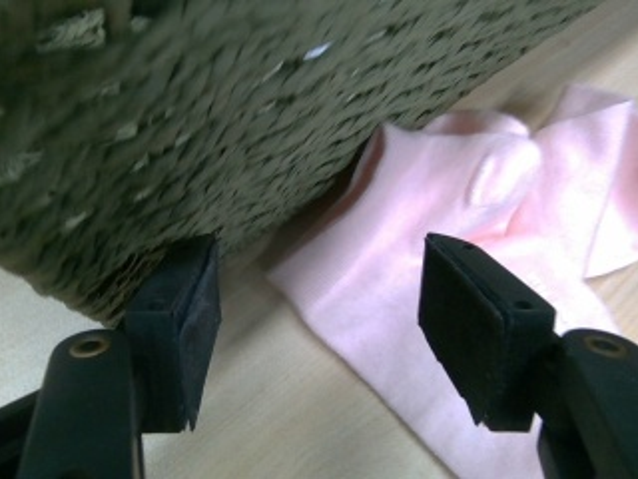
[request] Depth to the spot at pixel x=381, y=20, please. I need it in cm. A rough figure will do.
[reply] 8cm.
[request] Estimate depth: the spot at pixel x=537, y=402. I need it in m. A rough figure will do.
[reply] 0.07m.
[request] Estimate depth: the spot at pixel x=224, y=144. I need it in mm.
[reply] 81mm.
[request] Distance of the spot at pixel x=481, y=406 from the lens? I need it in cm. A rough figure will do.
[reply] 8cm.
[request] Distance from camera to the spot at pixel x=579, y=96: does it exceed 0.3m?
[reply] No.
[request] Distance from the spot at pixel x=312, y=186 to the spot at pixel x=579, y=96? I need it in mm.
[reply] 110mm.
